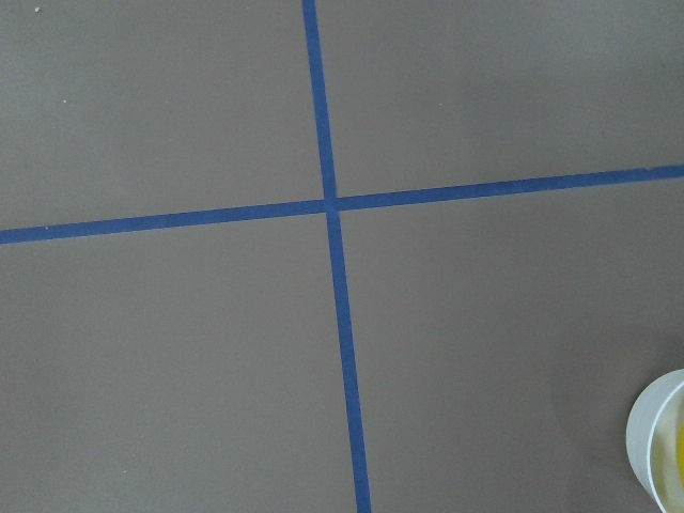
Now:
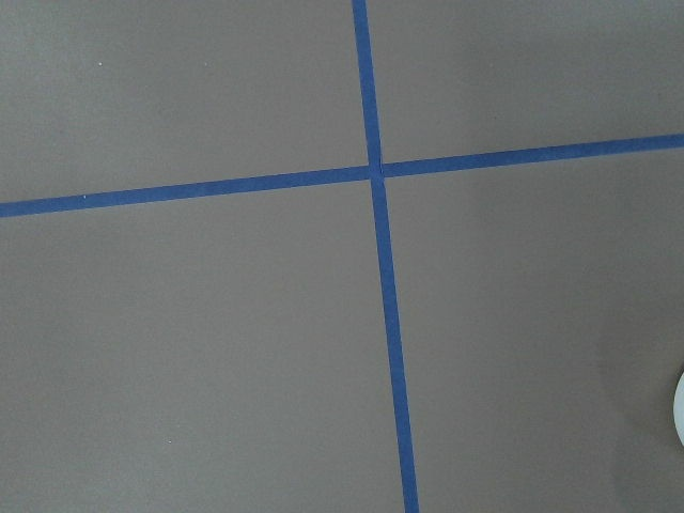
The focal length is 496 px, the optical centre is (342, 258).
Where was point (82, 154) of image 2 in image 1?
[46, 187]
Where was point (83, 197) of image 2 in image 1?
[45, 229]
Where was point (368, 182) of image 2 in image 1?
[323, 214]
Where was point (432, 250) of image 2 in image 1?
[385, 281]
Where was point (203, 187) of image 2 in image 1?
[163, 220]
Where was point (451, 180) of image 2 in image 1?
[403, 213]
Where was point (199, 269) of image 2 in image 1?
[157, 300]
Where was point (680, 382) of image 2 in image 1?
[632, 410]
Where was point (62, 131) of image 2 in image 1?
[27, 166]
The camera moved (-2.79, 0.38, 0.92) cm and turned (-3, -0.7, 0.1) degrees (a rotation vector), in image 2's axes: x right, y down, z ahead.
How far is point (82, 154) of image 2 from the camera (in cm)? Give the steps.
Same point in image 1: (46, 187)
Lens distortion: small
With the camera's turn undone = (46, 187) rotated by (3, 0.7, -0.1) degrees = (51, 161)
Shift in x = 51 - 82 = -31 px
Pixels from centre = 51 - 342 = -291 px
Depth = (focal length * move right - pixels from centre * move ahead) / shift = (496 * (-2.79) - (-291) * 0.92) / (-31) = (-1383.84 - (-267.72)) / (-31) = -1116.12 / (-31) = 36.0 cm
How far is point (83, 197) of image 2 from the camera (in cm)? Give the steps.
Same point in image 1: (45, 229)
Lens distortion: small
With the camera's turn undone = (45, 229) rotated by (3, 0.7, -0.1) degrees = (52, 204)
Shift in x = 52 - 83 = -31 px
Pixels from centre = 52 - 342 = -290 px
Depth = (focal length * move right - pixels from centre * move ahead) / shift = (496 * (-2.79) - (-290) * 0.92) / (-31) = (-1383.84 - (-266.8)) / (-31) = -1117.04 / (-31) = 36.0 cm
